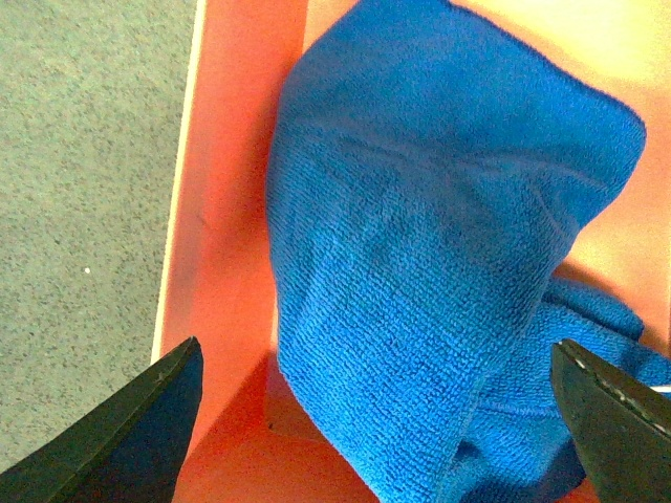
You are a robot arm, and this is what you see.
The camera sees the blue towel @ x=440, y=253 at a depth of 6.2 inches.
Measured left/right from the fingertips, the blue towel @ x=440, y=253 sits 1.2 inches to the right.
